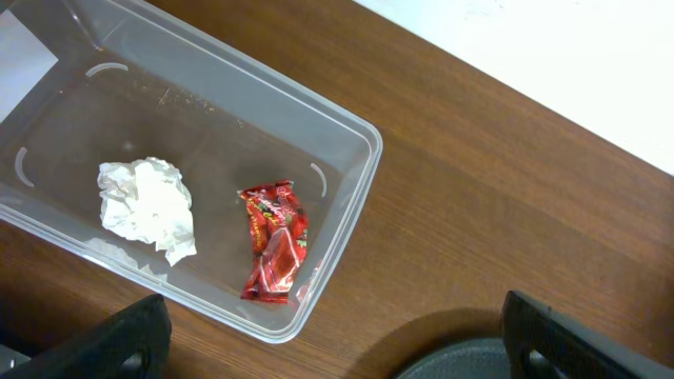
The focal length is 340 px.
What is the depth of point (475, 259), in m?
0.386
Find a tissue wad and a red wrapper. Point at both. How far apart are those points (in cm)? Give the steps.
Tissue wad: pixel (145, 214), depth ≈ 29.4 cm
Red wrapper: pixel (277, 216), depth ≈ 32.1 cm
Difference across the image ≈ 10.9 cm
Depth difference = 32.1 - 29.4 = 2.7 cm
Distance = √(difference across the image² + depth difference²) = √(10.9² + 2.7²) = 11.2 cm
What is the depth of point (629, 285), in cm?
42.0
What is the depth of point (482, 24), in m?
0.400
